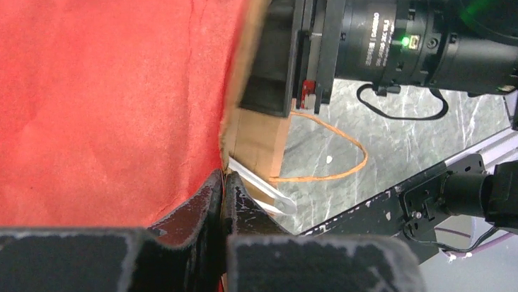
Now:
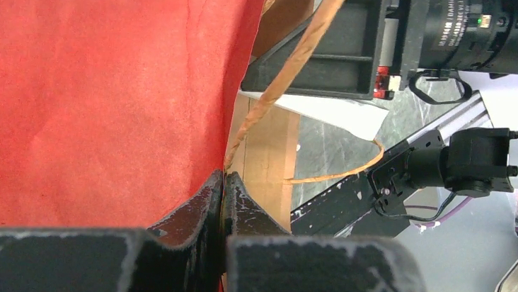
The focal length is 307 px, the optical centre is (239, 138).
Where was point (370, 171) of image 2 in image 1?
[403, 191]
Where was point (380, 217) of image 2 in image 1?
[408, 241]
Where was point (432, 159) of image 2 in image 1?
[472, 186]
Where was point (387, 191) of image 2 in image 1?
[418, 215]
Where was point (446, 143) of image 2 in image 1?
[489, 170]
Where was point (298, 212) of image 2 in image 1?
[322, 228]
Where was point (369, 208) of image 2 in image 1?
[397, 230]
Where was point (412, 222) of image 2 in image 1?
[441, 250]
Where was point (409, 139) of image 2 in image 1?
[447, 162]
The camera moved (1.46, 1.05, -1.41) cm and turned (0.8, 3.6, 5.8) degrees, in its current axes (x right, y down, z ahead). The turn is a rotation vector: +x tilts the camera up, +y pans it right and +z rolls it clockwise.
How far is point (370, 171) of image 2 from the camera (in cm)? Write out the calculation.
Same point in image 1: (403, 191)
Lens distortion: small
Corrected for the turn = (403, 191) rotated by (-0.8, -3.6, -5.8) degrees = (384, 178)
Disparity in x = 384 − 370 = 14 px
Pixels from centre = 384 − 239 = 145 px
Depth = (focal length × move right − pixels from centre × move ahead) ÷ disparity = (307 × 1.46 − 145 × (-1.41)) ÷ 14 = (448.22 − (-204.45)) ÷ 14 = 652.67 ÷ 14 = 46.6 cm
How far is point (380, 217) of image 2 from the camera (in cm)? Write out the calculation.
Same point in image 1: (408, 241)
Lens distortion: small
Corrected for the turn = (408, 241) rotated by (-0.8, -3.6, -5.8) degrees = (394, 226)
Disparity in x = 394 − 380 = 14 px
Pixels from centre = 394 − 239 = 155 px
Depth = (focal length × move right − pixels from centre × move ahead) ÷ disparity = (307 × 1.46 − 155 × (-1.41)) ÷ 14 = (448.22 − (-218.55)) ÷ 14 = 666.77 ÷ 14 = 47.6 cm
